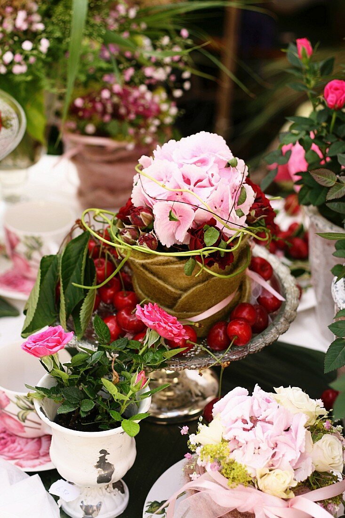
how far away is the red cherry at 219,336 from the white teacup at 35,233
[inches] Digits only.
10.7
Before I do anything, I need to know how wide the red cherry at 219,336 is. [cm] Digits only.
2.5
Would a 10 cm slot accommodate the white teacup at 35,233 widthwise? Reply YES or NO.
YES
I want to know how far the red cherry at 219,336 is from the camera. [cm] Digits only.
73.1
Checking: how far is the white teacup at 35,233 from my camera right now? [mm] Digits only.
912
